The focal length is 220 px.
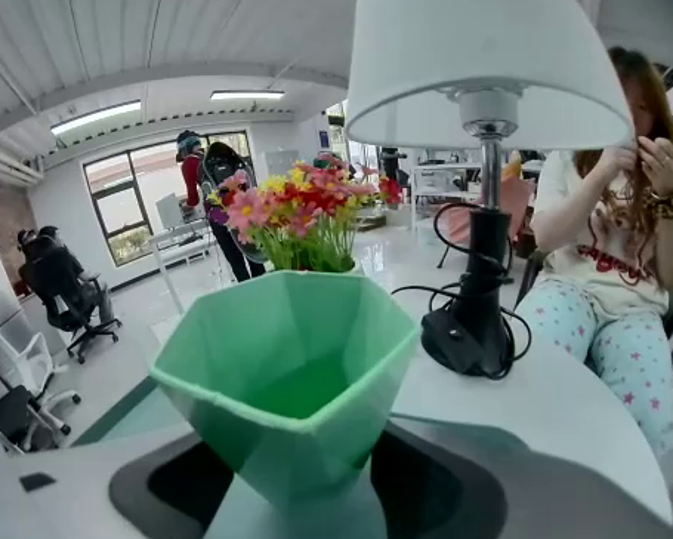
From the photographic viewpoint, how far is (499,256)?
17.5 centimetres

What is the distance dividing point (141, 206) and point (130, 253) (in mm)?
936

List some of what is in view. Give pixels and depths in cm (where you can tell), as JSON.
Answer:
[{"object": "cup", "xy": [293, 362], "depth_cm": 9.3}, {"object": "person", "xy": [602, 230]}]

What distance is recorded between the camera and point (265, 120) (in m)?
4.36

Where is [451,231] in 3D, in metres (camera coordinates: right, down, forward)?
(0.999, -0.343, 1.913)

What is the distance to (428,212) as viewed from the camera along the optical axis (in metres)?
3.32

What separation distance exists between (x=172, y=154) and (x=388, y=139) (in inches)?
197.51

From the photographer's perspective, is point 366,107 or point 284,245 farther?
point 284,245

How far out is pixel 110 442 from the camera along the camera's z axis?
3.86 inches

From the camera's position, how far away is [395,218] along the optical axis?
396.0 cm

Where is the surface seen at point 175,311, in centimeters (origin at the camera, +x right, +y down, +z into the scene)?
(-162.6, 38.4, 187.3)

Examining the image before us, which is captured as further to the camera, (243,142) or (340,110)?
(340,110)

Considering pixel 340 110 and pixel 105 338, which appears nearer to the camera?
pixel 105 338

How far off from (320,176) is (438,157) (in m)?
3.54

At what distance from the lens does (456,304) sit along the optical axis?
0.20 meters

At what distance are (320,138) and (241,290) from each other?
6225mm

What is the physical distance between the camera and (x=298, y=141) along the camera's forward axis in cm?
496.5

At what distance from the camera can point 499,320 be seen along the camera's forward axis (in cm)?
18.8
